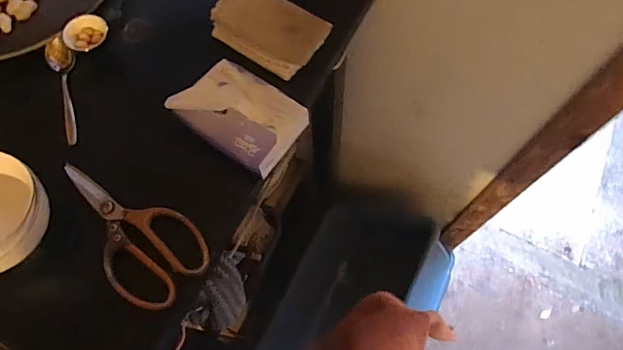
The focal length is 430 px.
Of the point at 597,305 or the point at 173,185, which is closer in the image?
the point at 173,185

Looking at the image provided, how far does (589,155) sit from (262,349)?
157.4 centimetres

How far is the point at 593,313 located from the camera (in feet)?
4.537

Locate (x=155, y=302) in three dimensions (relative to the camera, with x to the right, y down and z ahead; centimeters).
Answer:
(-15.7, 12.8, 43.2)

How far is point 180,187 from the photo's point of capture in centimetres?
64.4

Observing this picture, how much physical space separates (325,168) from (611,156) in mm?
1387

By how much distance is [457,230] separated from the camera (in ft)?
3.791

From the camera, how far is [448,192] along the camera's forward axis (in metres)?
1.129

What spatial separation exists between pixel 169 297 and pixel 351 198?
2.761 feet

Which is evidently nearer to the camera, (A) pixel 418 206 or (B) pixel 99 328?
(B) pixel 99 328

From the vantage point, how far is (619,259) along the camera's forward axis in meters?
1.618

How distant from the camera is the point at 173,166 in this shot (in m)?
0.636

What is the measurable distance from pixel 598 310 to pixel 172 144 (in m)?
1.463

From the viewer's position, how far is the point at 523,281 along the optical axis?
4.754 ft

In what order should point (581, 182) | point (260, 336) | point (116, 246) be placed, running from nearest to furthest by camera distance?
point (116, 246) < point (260, 336) < point (581, 182)

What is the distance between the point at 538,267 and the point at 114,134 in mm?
1459

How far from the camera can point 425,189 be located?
1159 mm

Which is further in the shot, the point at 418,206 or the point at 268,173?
the point at 418,206

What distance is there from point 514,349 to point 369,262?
562 millimetres

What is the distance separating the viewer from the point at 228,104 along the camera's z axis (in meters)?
0.488

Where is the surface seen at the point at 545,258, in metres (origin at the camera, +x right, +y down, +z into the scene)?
(0.857, 0.306, 1.565)

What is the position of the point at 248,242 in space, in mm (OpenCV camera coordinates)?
(-152, 164, 1038)

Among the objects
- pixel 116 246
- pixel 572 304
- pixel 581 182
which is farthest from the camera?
pixel 581 182
